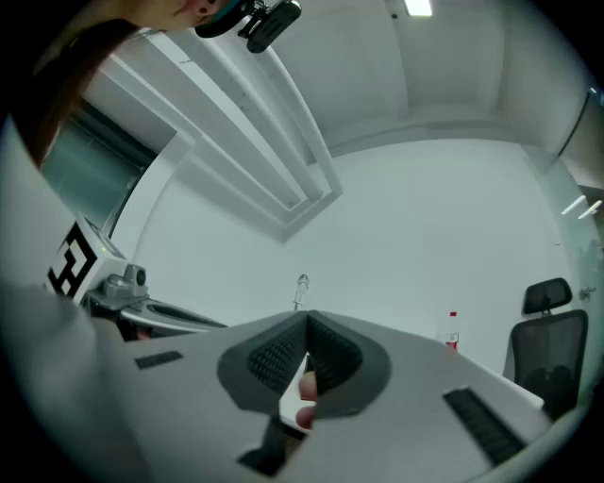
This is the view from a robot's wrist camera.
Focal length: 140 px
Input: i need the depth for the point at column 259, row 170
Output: I'd estimate 100.4 centimeters.
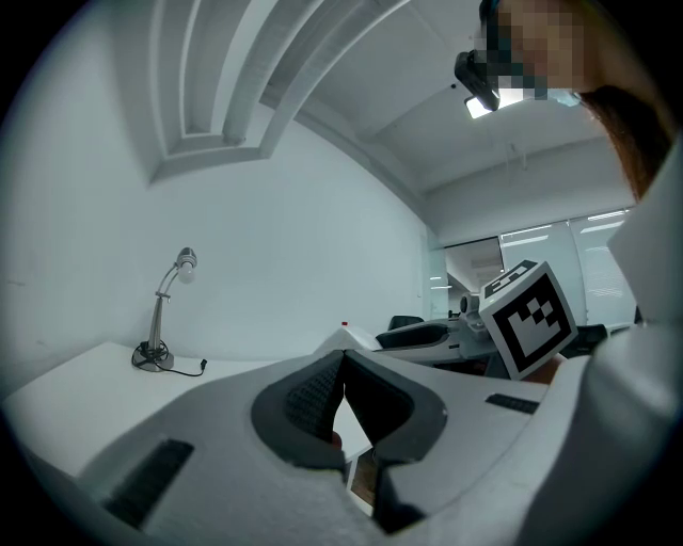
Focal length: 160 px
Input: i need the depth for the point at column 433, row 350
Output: I'd estimate 12.7 centimeters.
